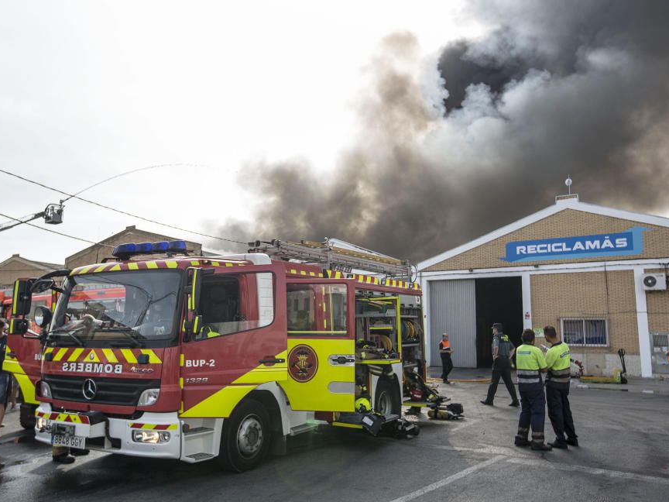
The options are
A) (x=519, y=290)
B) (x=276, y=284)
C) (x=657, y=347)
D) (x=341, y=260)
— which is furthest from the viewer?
(x=519, y=290)

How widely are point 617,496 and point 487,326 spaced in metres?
18.5

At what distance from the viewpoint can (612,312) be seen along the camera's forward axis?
18.7 metres

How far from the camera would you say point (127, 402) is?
5.18 m

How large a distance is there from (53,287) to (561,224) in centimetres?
1827

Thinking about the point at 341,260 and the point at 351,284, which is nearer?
the point at 351,284

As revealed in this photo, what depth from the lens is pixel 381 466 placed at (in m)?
6.27

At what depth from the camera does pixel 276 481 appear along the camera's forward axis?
5613 millimetres

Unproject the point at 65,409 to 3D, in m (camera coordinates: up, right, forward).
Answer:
(-1.69, -2.88, 5.52)

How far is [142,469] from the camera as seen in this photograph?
6098 millimetres

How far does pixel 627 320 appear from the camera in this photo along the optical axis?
18438 mm

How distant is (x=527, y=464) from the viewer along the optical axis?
6396mm

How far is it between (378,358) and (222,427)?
2.90m

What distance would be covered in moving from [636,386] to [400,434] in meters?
11.3

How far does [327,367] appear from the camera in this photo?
6726 millimetres

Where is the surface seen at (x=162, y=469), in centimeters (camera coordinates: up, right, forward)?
(-257, -203, 609)

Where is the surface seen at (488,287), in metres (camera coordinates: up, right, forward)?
(-1.59, 6.82, 23.05)

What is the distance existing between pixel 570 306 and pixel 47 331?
1814 cm

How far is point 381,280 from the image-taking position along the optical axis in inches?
351

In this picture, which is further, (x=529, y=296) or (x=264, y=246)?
(x=529, y=296)

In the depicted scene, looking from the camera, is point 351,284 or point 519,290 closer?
point 351,284

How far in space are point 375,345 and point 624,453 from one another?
3642 mm

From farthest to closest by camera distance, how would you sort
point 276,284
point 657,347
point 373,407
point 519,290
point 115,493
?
point 519,290, point 657,347, point 373,407, point 276,284, point 115,493
